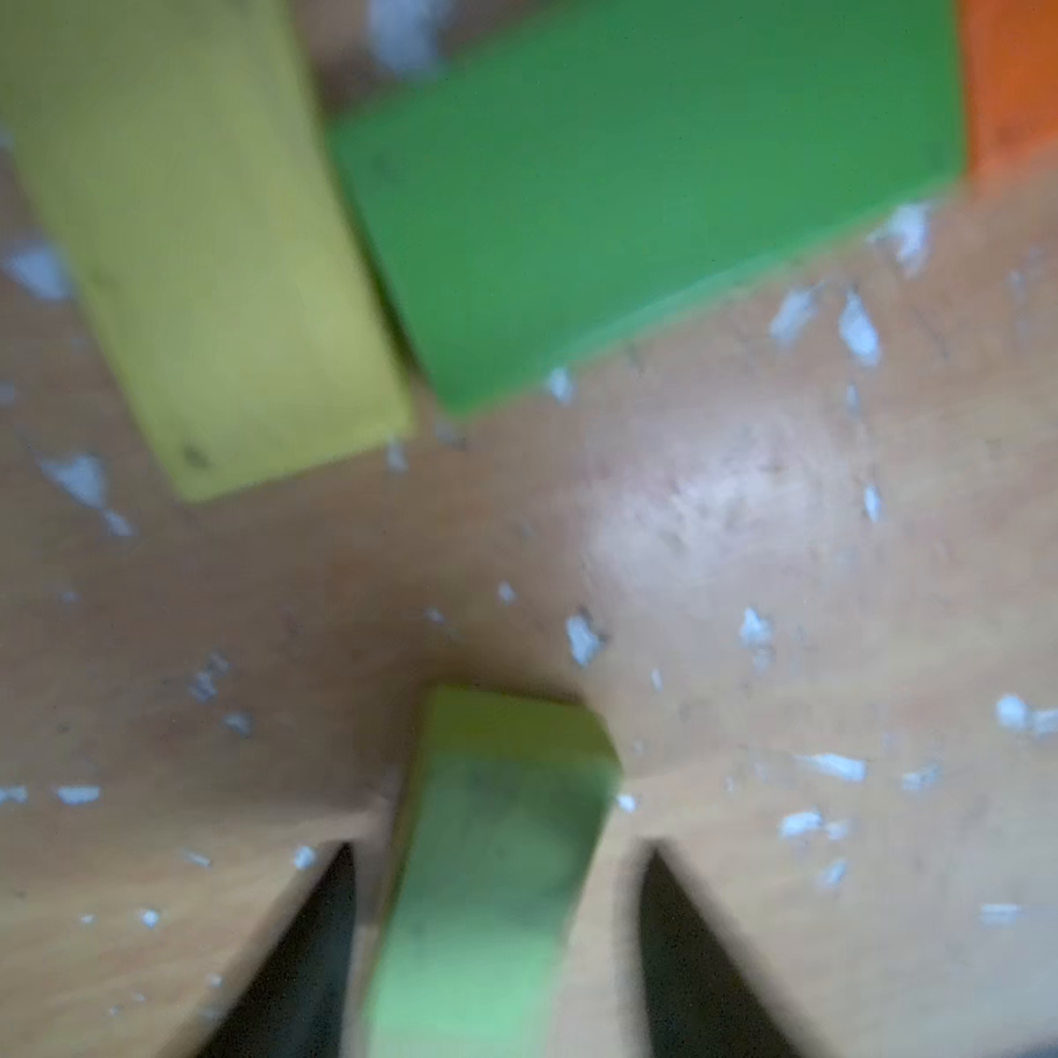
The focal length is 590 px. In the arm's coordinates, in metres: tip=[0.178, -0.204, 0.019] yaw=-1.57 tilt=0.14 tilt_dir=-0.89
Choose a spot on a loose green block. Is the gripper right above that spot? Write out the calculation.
Loose green block: at (490, 870)
Spot straight below the gripper: (486, 871)
Gap right in the image ≈ 0.000 m
Gap up in the image ≈ 0.009 m
Image right, in the arm's axes = (cos(yaw), sin(yaw)) = (cos(-1.57), sin(-1.57)) = (0.001, -1.000)
Image up, in the arm's axes = (-sin(yaw), cos(yaw)) = (1.000, 0.001)
Move = gap right * image right + gap up * image up = 0.000 * (0.001, -1.000) + 0.009 * (1.000, 0.001) = (0.009, 0.000) m
Target = tip + move = (0.178, -0.204) + (0.009, 0.000) = (0.187, -0.204) m
Distance to move = sqrt(0.009^2 + 0.000^2) = 0.009 m
Lined up (within 0.02 m)? 0.009 < 0.02, so yes
